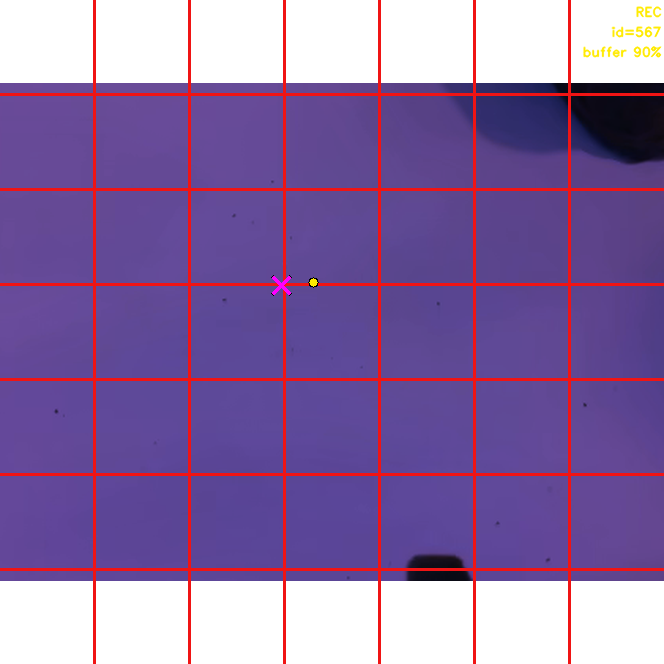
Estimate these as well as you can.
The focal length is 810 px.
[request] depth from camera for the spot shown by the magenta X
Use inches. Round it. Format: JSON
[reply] {"answer_in": 15}
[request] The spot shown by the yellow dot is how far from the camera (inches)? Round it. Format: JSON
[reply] {"answer_in": 15}
